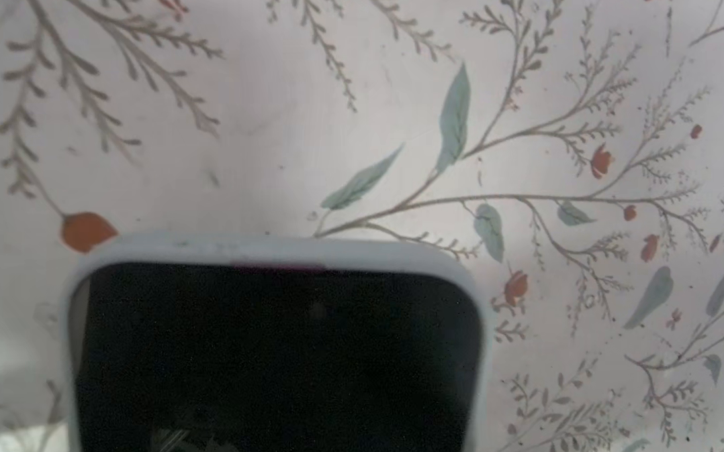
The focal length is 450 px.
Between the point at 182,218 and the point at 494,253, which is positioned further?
the point at 494,253

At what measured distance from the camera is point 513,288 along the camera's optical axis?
178 mm

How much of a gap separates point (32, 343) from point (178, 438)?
4.2cm

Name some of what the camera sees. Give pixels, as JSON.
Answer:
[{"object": "phone", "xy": [273, 381]}]

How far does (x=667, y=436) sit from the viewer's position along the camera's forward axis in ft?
0.914

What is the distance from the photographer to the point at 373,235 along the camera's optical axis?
0.135 m

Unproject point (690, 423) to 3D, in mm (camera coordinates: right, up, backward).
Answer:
(172, -100, -289)

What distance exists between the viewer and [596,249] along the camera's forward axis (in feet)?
0.655

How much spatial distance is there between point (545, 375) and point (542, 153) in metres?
0.087

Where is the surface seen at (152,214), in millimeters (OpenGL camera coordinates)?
(-49, 2, -97)

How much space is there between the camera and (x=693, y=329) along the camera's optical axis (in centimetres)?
26.3

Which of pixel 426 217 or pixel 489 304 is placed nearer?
pixel 426 217

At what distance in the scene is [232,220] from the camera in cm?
10.9

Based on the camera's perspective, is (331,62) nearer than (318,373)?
No

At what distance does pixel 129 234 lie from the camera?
9.5 centimetres

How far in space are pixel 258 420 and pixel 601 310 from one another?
0.176 meters

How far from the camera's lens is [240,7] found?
98 mm

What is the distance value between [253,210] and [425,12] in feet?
0.225
